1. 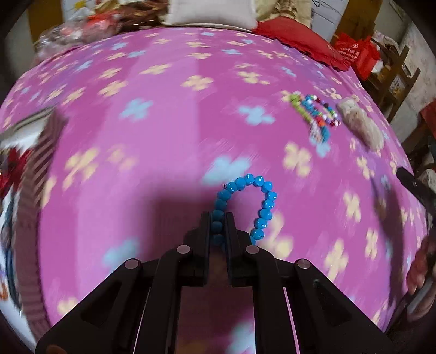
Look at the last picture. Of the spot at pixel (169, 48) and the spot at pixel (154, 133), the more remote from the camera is the spot at pixel (169, 48).
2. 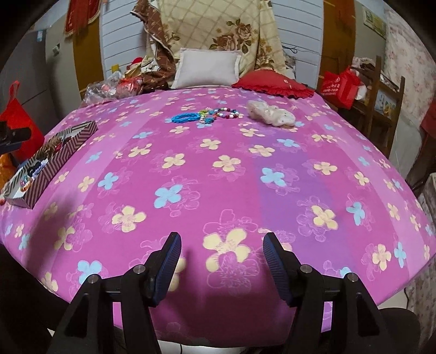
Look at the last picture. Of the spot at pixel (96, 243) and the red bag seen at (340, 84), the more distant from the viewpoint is the red bag seen at (340, 84).
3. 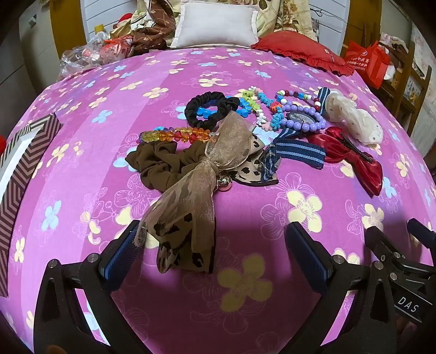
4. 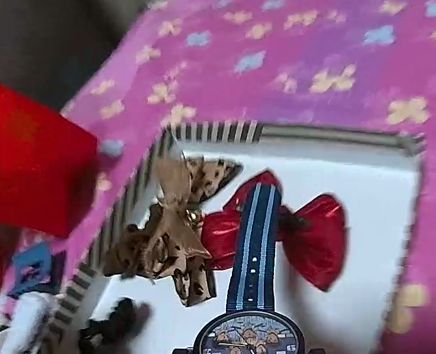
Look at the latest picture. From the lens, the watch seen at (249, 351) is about 10.1 cm away.
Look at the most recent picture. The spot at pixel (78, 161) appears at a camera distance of 36.1 cm.
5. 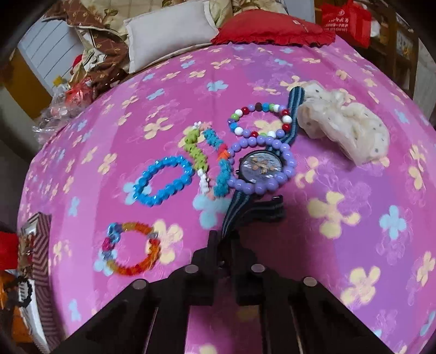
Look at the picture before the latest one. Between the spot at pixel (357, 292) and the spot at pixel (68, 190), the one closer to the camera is the spot at pixel (357, 292).
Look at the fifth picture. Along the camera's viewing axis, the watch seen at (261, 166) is 13.9 cm out.
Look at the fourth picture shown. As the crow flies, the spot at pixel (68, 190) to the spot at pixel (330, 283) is 27.5 cm.
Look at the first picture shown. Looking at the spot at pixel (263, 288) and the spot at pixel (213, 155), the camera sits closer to the spot at pixel (263, 288).
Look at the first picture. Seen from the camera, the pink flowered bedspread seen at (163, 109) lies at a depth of 17.6 cm.
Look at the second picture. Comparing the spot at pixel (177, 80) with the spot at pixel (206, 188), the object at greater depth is the spot at pixel (177, 80).
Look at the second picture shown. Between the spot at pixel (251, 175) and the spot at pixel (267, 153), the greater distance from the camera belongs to the spot at pixel (267, 153).
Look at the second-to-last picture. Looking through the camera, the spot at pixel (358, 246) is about 21.7 cm away.
